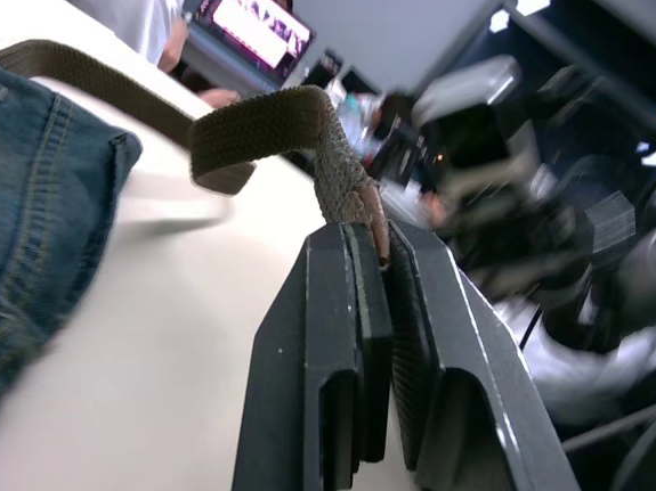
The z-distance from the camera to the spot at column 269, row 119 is 6 inches.
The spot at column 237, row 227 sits 14 inches from the camera.
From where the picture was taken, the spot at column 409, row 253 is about 3 inches away.
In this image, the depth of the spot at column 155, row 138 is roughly 15 inches.
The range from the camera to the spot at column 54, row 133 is 10 inches.
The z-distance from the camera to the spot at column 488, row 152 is 8 inches.
